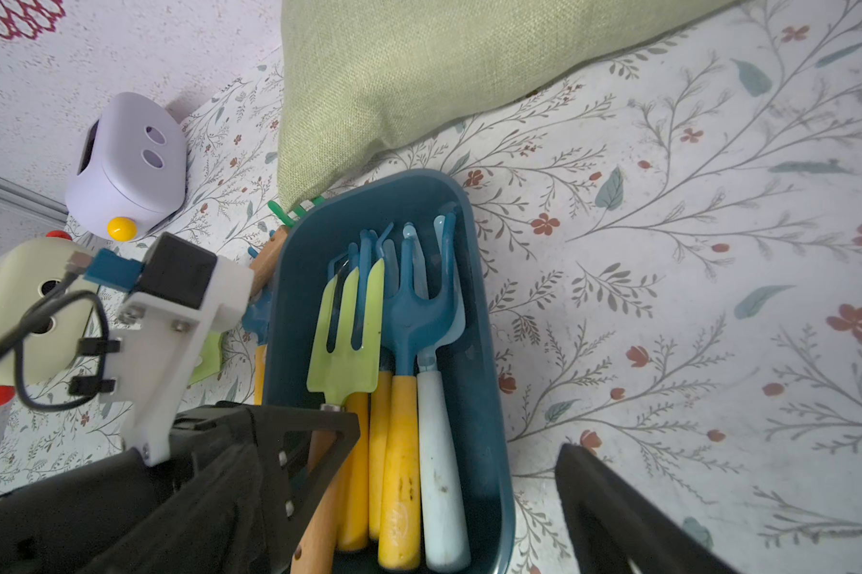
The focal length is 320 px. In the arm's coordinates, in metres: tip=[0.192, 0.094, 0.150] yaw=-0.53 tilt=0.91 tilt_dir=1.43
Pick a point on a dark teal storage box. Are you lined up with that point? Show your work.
Dark teal storage box: pixel (409, 197)
Spot straight below the gripper: (503, 438)
Gap right in the picture ≈ -0.049 m
Gap up in the picture ≈ 0.160 m
Picture right, in the arm's axes = (cos(yaw), sin(yaw)) = (cos(-0.53), sin(-0.53)) = (0.863, -0.506)
Picture up, in the arm's axes = (-sin(yaw), cos(yaw)) = (0.506, 0.863)
Move = gap right × picture right + gap up × picture up = -0.049 × (0.863, -0.506) + 0.160 × (0.506, 0.863) = (0.039, 0.163) m
Target = tip + move = (0.192, 0.094) + (0.039, 0.163) = (0.231, 0.257) m
Length of the move = √(0.039² + 0.163²) = 0.168 m
Lined up (within 0.02 m)? 0.168 ≥ 0.02, so no
